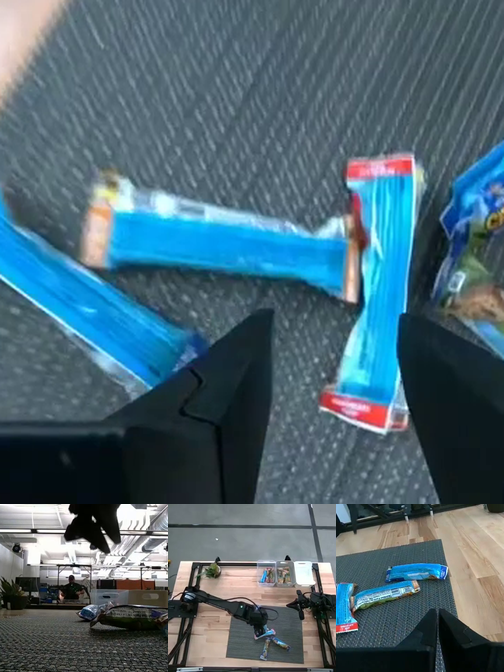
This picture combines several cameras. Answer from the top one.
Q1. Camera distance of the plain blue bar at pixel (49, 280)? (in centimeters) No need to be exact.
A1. 20 cm.

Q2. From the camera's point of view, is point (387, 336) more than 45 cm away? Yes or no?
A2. No.

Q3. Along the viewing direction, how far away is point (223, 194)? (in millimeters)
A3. 244 mm.

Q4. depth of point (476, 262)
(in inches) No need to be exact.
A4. 9 in.

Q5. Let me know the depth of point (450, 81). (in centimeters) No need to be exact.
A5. 26 cm.

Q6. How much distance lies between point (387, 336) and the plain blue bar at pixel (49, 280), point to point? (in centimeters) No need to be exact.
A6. 16 cm.

